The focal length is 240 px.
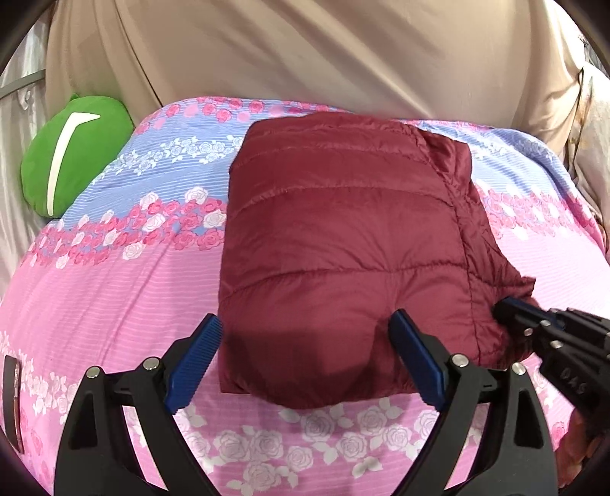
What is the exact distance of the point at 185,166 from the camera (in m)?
0.370

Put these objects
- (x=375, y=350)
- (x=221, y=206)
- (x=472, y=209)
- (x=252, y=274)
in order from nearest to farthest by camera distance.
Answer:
(x=375, y=350), (x=252, y=274), (x=472, y=209), (x=221, y=206)

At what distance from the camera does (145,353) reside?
0.161 meters

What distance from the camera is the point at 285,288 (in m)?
0.123

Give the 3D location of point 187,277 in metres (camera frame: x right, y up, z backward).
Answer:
(-0.122, -0.029, -0.222)

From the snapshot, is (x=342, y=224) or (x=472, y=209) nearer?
(x=342, y=224)

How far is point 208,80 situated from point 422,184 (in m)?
0.507

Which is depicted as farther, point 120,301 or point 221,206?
point 221,206

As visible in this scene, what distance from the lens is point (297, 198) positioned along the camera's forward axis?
0.150m

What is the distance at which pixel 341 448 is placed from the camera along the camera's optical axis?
11.7cm

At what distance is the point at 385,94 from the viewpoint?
42.6 centimetres

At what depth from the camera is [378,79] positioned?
0.397 m

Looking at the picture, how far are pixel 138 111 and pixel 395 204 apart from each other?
66.3cm

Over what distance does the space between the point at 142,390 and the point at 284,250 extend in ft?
0.330

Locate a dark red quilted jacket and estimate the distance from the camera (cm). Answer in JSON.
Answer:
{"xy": [343, 248], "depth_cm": 13.0}

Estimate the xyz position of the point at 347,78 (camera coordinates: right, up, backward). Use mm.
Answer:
(90, 366, -401)

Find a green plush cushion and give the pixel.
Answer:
(73, 153)

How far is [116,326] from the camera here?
173 mm

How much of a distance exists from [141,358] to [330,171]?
0.736 ft
